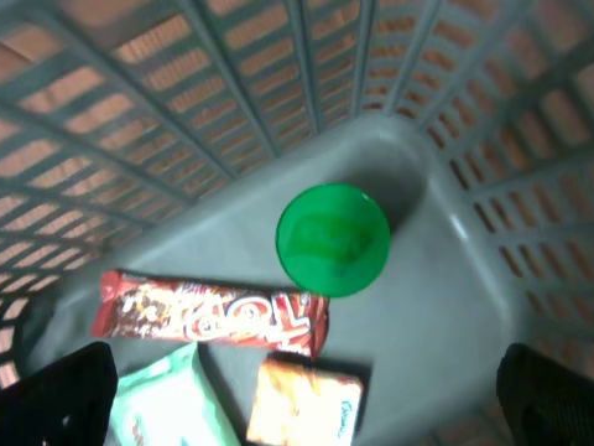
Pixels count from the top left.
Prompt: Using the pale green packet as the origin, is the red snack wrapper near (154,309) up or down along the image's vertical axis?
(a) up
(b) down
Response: (a)

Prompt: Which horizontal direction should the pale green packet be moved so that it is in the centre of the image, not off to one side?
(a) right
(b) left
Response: (a)

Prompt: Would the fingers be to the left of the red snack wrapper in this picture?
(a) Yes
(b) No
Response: (b)

